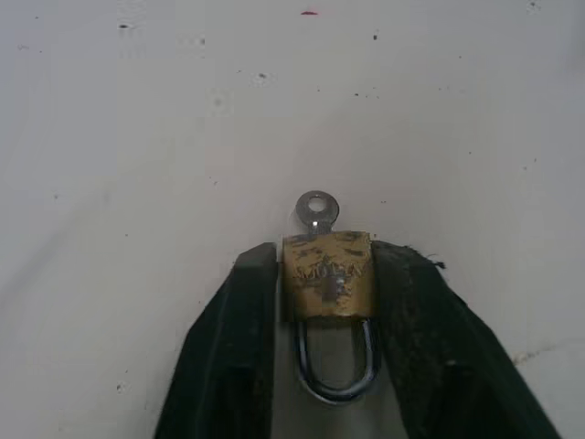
- measured distance the brass padlock near (327, 285) to the small key near (315, 208) (inches): 1.2
- point (356, 347) distance from point (150, 273) (inches): 2.4
- farther target (the brass padlock near (327, 285), the small key near (315, 208)): small key
- camera-to-point (232, 305) distance (inches): 2.7
- point (252, 69) distance from viewpoint (inches): 5.5
- point (150, 273) depth estimate (inches): 4.0
- distance camera to point (303, 187) (inches): 4.6
- proximity winner point (356, 347) vs point (252, 231): point (356, 347)
